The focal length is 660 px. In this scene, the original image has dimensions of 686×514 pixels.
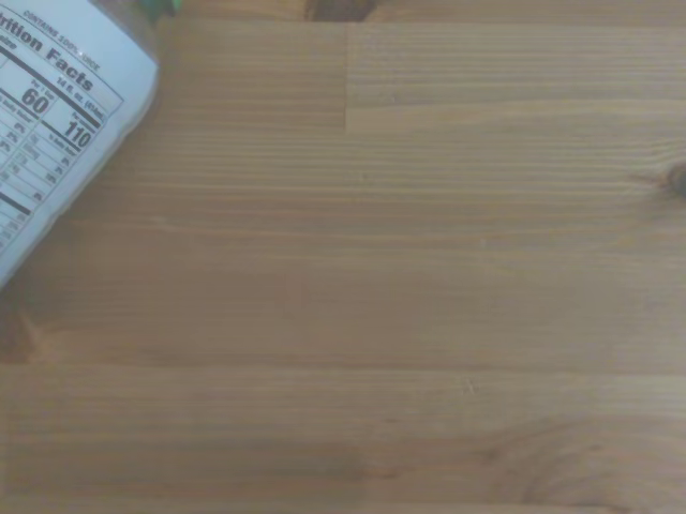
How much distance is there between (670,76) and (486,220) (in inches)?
3.61

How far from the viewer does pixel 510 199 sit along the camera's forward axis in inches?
9.88

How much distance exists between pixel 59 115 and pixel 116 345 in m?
0.086

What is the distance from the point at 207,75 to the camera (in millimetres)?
259

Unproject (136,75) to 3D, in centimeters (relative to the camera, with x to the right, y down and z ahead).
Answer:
(-6.8, -6.2, 22.1)

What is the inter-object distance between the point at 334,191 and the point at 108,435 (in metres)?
0.122

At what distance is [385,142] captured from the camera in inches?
10.03

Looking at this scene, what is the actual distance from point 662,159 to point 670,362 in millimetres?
77

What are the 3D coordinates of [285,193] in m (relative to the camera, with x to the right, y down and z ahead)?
(-0.021, -0.026, 0.252)

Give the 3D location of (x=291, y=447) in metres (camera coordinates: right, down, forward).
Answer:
(-0.018, 0.068, 0.239)

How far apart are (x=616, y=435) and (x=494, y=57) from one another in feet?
0.490

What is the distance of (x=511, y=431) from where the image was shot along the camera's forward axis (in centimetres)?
23.9

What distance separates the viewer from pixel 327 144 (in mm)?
255

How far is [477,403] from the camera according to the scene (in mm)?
240

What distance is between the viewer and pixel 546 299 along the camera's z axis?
9.67 inches

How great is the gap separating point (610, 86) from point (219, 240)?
6.37 inches

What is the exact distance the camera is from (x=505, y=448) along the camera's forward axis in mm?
238

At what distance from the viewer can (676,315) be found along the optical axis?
0.244 meters
